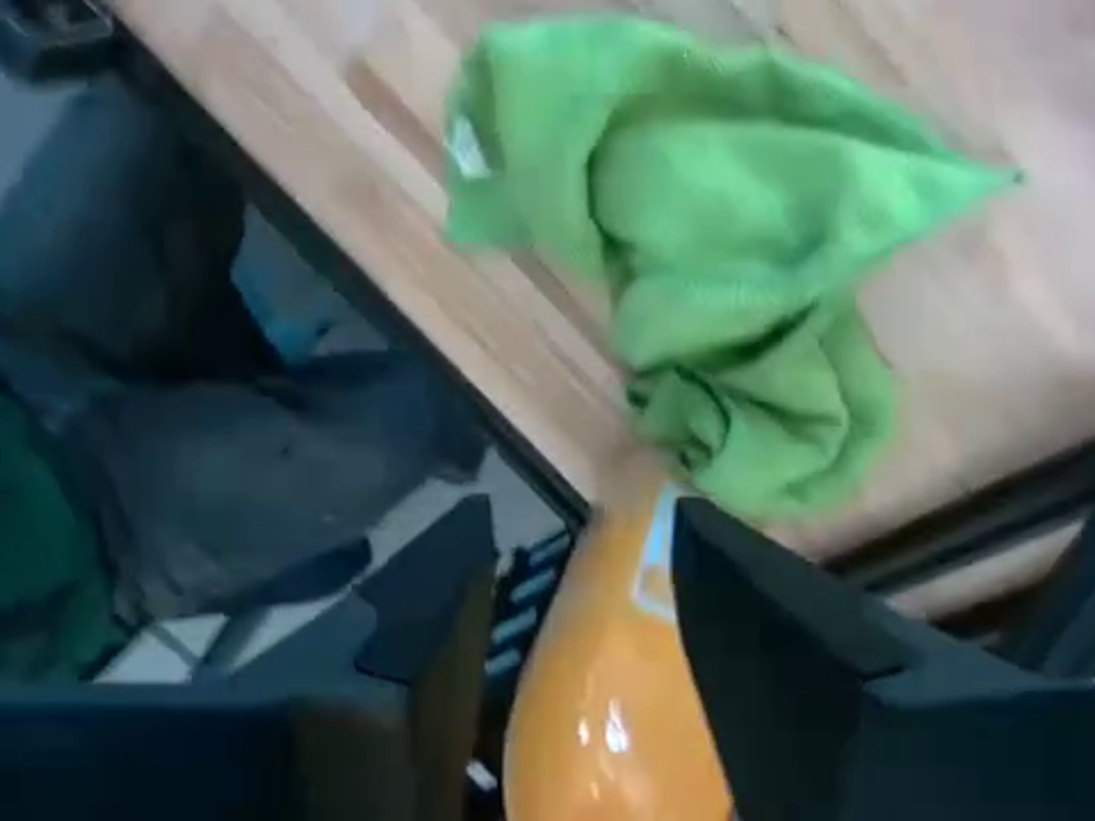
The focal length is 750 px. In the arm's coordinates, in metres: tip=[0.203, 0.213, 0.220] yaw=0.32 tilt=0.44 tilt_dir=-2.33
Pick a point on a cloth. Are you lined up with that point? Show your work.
Cloth: pixel (740, 252)
Spot straight below the gripper: (769, 194)
Offset right in the picture ≈ -0.008 m
Offset up in the picture ≈ -0.023 m
Picture right, in the arm's axes = (cos(yaw), sin(yaw)) = (cos(0.32), sin(0.32)) = (0.949, 0.315)
Picture up, in the arm's axes = (-sin(yaw), cos(yaw)) = (-0.315, 0.949)
Move = offset right × picture right + offset up × picture up = -0.008 × (0.949, 0.315) + (-0.023) × (-0.315, 0.949) = (0.000, -0.024) m
Target = tip + move = (0.203, 0.213) + (0.000, -0.024) = (0.203, 0.189) m
Length of the move = √(0.000² + (-0.024)²) = 0.024 m
Lined up (within 0.02 m)? 0.024 ≥ 0.02, so no
